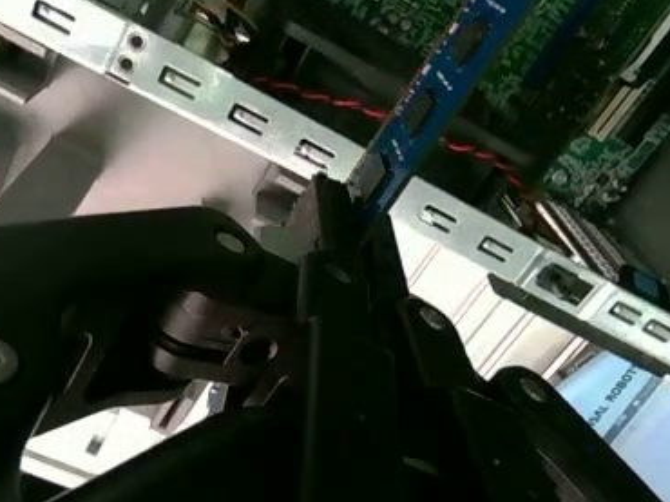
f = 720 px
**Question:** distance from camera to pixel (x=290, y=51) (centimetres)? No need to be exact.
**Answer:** 22 cm

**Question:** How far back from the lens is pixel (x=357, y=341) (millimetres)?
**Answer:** 98 mm

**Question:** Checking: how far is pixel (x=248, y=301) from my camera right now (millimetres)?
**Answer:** 109 mm

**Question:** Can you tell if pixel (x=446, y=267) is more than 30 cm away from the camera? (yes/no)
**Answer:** yes

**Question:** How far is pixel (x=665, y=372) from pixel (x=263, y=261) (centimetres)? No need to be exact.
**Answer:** 23 cm

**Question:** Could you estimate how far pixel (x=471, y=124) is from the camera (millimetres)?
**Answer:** 228 mm

